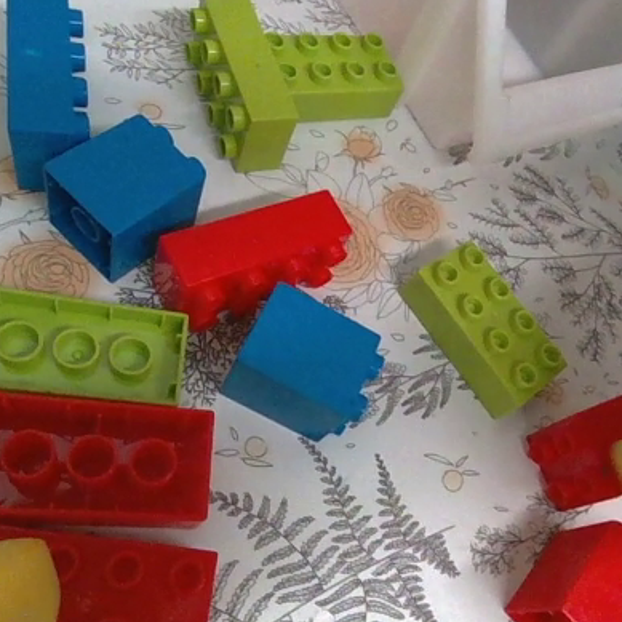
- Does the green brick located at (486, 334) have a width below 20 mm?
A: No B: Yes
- A
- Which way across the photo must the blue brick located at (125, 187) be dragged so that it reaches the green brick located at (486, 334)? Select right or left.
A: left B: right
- B
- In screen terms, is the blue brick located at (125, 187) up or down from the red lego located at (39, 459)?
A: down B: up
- B
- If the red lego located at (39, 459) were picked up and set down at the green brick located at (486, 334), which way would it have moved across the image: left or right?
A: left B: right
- B
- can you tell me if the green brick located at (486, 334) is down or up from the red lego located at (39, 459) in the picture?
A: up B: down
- A
